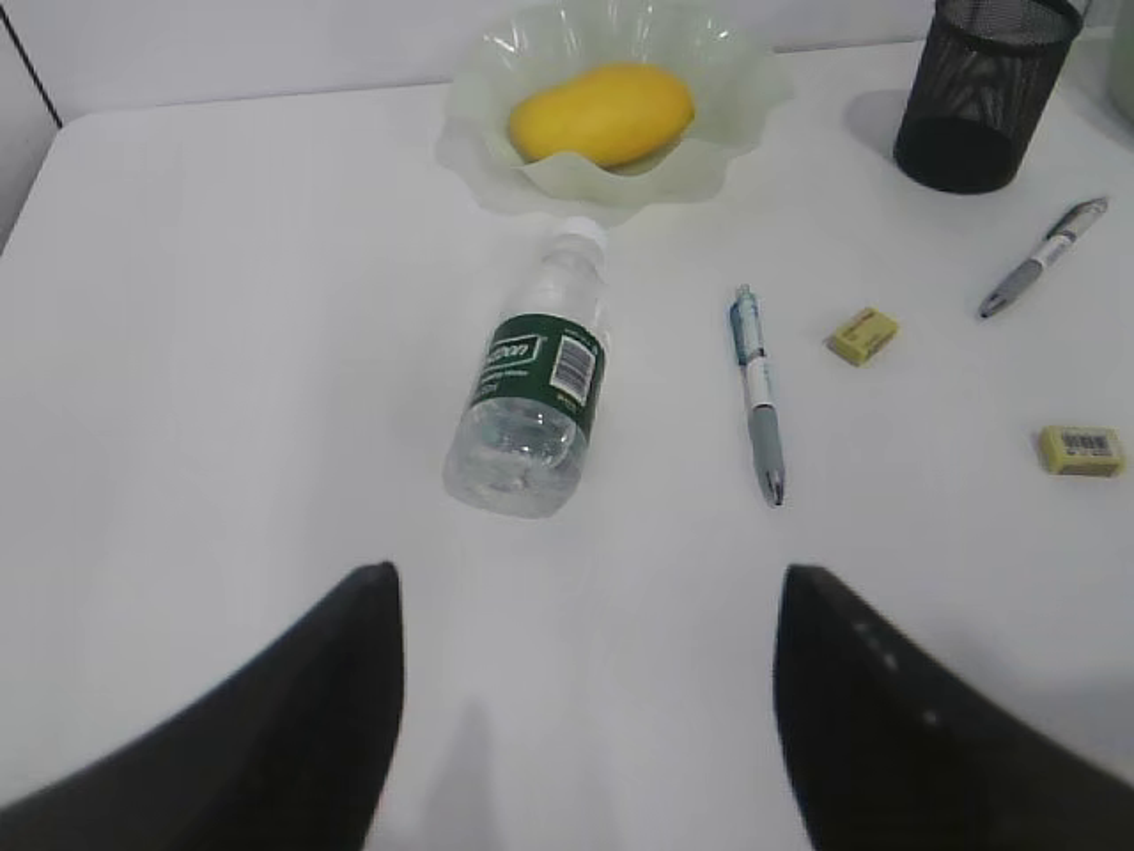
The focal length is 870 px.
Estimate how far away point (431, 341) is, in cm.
47.6
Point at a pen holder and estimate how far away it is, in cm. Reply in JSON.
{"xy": [984, 91], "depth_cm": 50.3}
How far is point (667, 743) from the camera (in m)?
0.333
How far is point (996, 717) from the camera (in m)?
0.081
